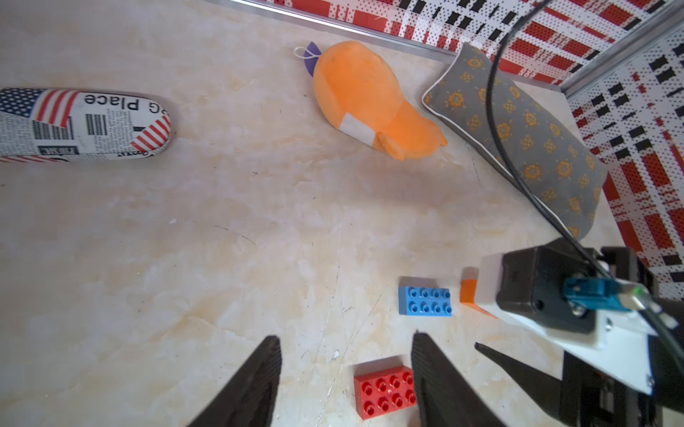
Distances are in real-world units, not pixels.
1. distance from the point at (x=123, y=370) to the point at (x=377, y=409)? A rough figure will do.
about 0.24 m
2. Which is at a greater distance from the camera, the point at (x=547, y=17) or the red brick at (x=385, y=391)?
the point at (x=547, y=17)
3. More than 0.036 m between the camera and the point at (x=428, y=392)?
yes
